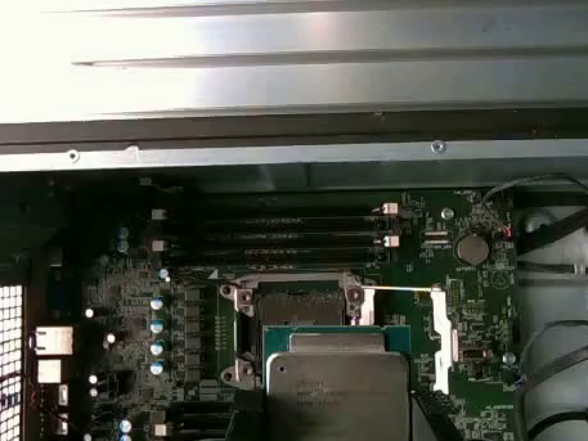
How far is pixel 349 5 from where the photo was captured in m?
0.36

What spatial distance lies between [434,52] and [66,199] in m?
0.26

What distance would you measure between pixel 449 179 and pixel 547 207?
93 millimetres

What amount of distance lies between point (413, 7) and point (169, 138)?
0.25 m

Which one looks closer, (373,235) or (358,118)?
(358,118)

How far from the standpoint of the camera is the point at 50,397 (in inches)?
12.62

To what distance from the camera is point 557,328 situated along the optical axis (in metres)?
0.34

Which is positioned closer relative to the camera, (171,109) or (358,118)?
(358,118)

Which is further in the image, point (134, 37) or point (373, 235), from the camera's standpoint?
point (134, 37)

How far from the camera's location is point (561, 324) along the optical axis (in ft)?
1.11

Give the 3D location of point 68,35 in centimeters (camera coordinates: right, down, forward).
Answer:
(-16.4, -13.5, 37.1)

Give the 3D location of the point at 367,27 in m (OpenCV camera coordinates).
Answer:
(0.053, -0.138, 0.361)

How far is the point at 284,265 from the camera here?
0.34m

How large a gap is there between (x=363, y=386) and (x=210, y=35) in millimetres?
293

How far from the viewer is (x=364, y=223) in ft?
1.09

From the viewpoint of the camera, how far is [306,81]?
0.36 m

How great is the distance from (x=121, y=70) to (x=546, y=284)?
334 mm

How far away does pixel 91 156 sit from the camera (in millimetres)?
195

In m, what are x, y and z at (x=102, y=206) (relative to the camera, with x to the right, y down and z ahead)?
(-0.129, -0.010, 0.345)

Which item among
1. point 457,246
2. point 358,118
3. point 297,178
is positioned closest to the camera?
point 358,118

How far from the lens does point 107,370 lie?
13.22 inches

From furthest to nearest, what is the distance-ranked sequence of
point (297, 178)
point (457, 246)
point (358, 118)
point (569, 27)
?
point (569, 27) → point (457, 246) → point (297, 178) → point (358, 118)

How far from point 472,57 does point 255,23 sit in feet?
0.52
